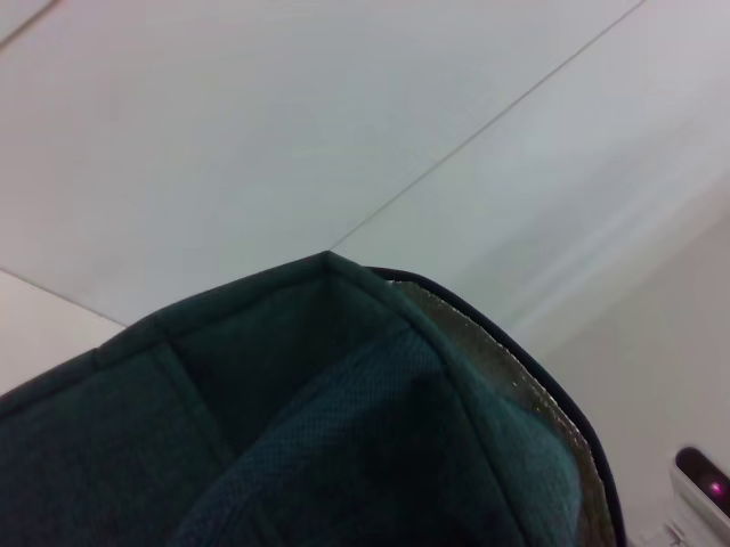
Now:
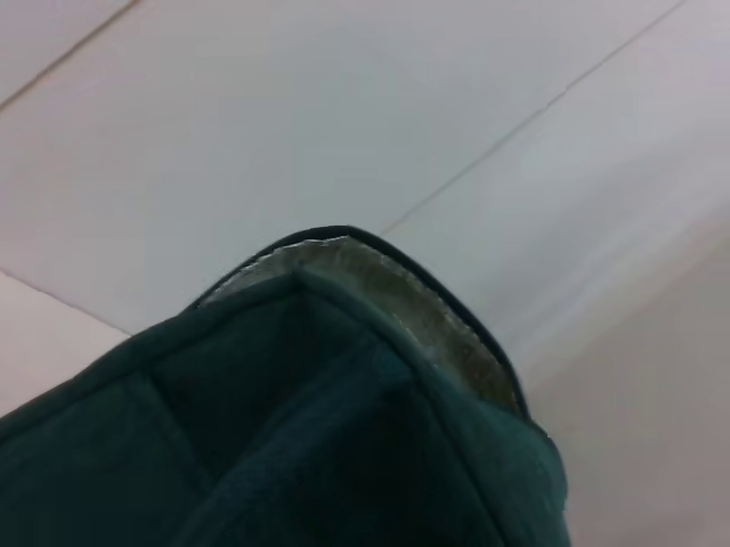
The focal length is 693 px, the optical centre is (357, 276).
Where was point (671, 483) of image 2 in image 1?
[654, 463]
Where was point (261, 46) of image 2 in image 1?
[238, 15]
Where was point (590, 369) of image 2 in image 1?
[576, 350]
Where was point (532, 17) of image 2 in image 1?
out of view
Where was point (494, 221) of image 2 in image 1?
[483, 202]
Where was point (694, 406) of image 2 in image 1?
[678, 387]
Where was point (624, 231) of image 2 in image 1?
[613, 212]
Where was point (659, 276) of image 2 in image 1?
[647, 257]
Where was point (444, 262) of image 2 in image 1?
[431, 244]
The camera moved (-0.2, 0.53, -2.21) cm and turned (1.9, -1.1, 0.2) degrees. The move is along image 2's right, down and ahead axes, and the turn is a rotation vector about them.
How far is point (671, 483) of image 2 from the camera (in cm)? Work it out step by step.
Same point in image 1: (654, 463)
Lens distortion: small
Corrected for the turn = (654, 463) rotated by (-1.9, 1.1, -0.2) degrees = (674, 489)
Shift in y = 489 - 483 = 6 px, too small to triangulate
Estimated depth ≈ 151.7 cm
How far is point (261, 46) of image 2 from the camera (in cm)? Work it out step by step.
Same point in image 1: (238, 15)
Lens distortion: small
Corrected for the turn = (238, 15) rotated by (-1.9, 1.1, -0.2) degrees = (252, 42)
Shift in x = 252 - 261 = -9 px, too small to triangulate
Estimated depth ≈ 42.9 cm
